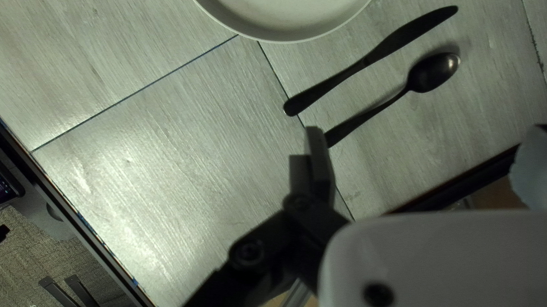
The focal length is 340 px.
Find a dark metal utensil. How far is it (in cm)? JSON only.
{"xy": [422, 24], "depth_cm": 40.6}
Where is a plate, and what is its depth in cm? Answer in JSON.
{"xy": [282, 6], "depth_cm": 38.3}
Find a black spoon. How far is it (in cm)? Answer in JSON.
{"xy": [432, 71], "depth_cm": 40.3}
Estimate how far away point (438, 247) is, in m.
0.07
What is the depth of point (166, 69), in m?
0.40
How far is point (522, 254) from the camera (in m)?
0.07
